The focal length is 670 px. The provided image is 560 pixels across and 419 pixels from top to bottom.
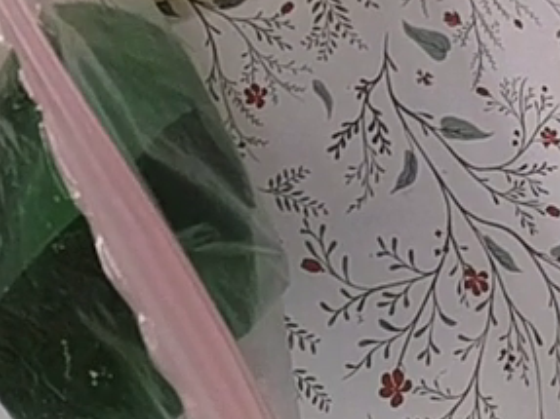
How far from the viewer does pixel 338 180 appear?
36.9cm

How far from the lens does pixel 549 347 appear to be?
35.6 centimetres

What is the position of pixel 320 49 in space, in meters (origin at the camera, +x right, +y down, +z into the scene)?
(0.024, -0.095, 0.388)

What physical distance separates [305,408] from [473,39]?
246 mm

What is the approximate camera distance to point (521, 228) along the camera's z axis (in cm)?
37.2

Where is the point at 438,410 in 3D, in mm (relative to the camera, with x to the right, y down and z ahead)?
(86, 108, 342)

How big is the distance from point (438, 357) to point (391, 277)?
5.1 cm

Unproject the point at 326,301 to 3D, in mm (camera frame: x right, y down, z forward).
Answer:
(25, 49, 352)

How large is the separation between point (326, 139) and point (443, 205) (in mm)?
76

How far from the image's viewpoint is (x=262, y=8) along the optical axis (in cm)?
39.1

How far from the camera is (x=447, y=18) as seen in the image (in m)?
0.402

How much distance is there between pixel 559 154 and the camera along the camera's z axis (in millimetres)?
386

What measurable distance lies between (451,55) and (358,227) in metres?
0.127

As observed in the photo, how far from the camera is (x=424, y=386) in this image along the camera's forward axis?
0.345 metres

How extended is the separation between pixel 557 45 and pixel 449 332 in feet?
0.672

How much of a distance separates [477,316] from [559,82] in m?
0.164

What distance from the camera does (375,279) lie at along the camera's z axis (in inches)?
14.04

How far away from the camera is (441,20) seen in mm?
401
